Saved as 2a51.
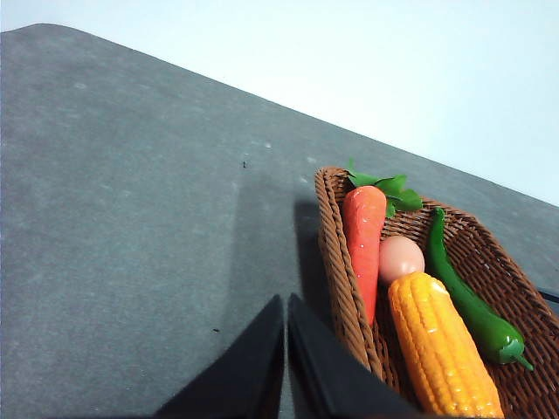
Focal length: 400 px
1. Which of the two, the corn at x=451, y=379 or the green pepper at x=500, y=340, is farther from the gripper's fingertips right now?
green pepper
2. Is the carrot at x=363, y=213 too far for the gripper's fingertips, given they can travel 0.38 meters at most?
No
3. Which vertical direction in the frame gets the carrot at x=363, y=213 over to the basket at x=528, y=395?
down
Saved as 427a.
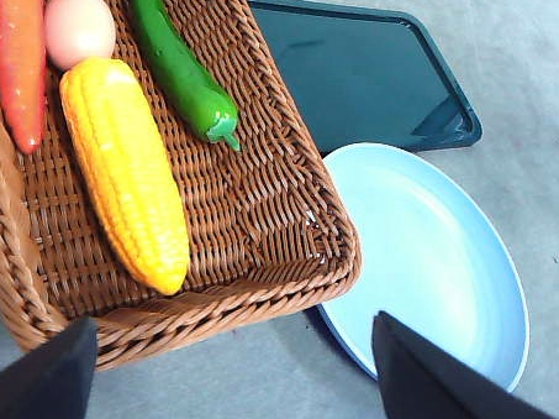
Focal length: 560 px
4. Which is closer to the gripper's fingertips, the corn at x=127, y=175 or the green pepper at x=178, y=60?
corn
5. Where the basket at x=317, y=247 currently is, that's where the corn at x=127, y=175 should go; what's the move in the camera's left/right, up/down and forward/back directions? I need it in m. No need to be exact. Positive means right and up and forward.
[0.10, -0.04, 0.05]
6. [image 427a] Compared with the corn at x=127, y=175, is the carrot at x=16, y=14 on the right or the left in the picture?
left
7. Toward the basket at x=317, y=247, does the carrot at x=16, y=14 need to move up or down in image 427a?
down
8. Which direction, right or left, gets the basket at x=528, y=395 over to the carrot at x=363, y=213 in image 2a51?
left
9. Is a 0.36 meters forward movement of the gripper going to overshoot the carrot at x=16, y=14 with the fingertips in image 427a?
Yes
